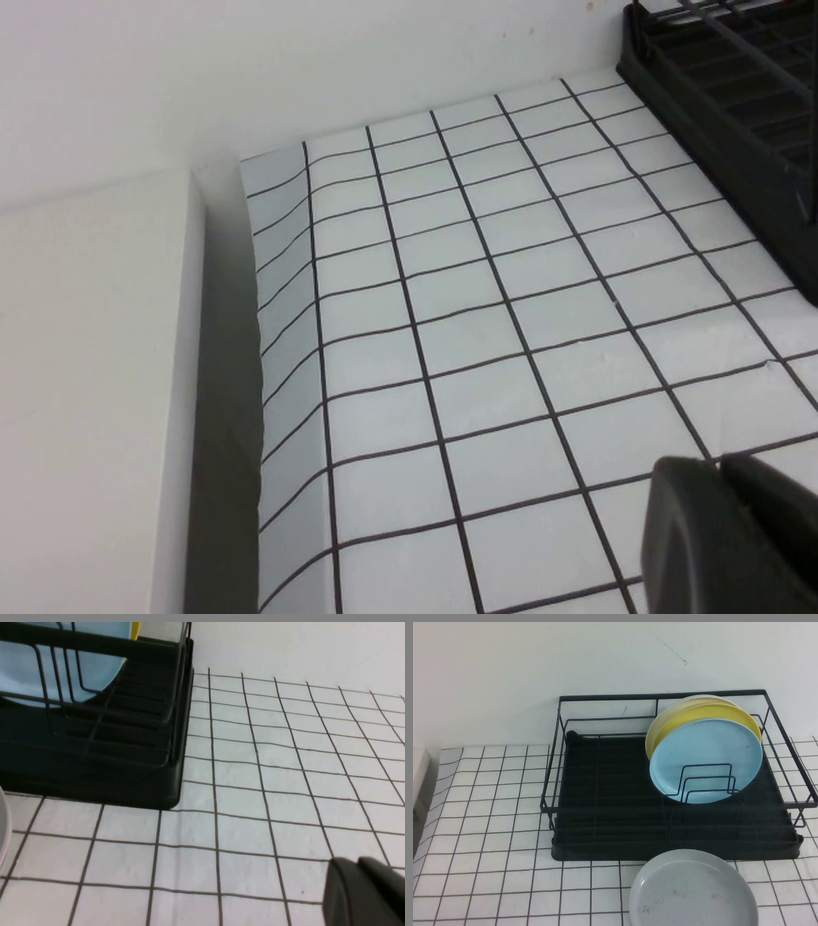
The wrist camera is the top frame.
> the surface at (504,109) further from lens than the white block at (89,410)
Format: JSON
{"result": true}
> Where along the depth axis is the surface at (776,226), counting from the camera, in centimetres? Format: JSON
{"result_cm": 46.6}
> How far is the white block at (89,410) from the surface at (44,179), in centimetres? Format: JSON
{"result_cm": 28.5}
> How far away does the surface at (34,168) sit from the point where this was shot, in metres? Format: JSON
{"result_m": 0.658}
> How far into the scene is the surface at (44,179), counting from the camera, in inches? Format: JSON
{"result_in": 26.3}
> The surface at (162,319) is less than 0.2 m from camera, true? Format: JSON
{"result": false}
